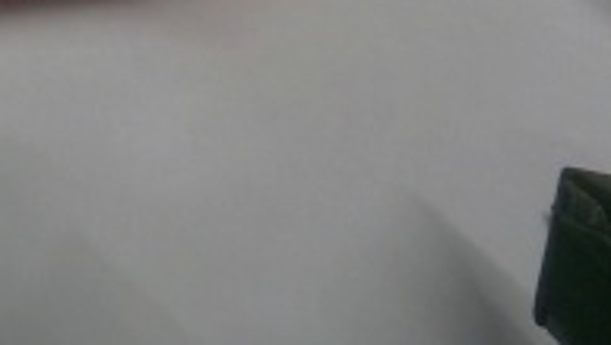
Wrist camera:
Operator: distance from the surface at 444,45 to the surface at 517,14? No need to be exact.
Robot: 16 mm
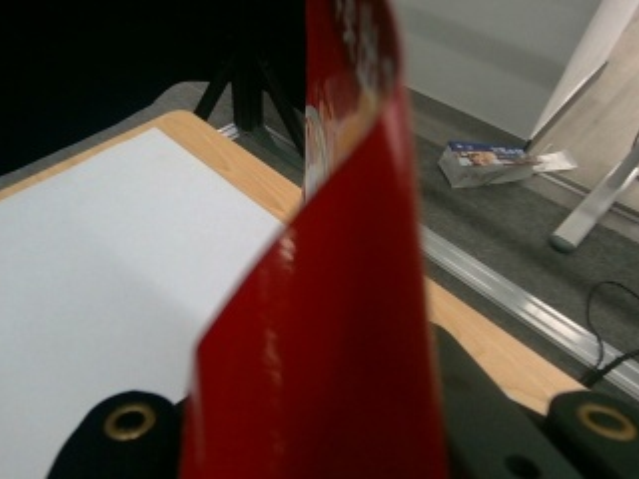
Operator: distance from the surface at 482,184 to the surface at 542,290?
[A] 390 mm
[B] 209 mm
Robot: A
